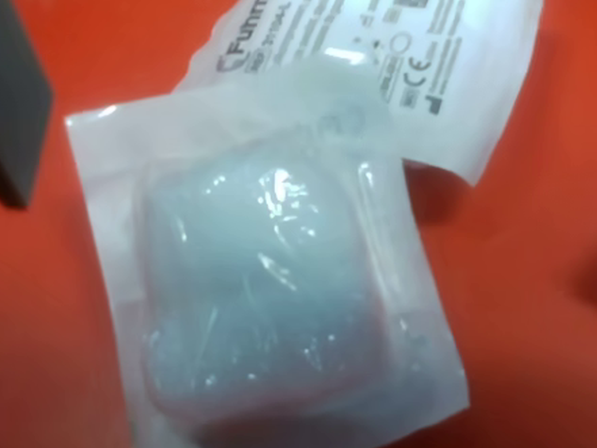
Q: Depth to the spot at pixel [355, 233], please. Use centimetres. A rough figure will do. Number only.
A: 16
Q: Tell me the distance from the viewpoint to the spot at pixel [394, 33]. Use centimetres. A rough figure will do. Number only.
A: 19
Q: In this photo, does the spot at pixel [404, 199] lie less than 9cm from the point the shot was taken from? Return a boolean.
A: false
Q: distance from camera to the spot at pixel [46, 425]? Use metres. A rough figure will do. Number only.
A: 0.18
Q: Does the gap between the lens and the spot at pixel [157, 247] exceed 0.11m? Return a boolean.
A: true
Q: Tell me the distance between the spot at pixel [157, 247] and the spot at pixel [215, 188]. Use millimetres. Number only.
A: 15
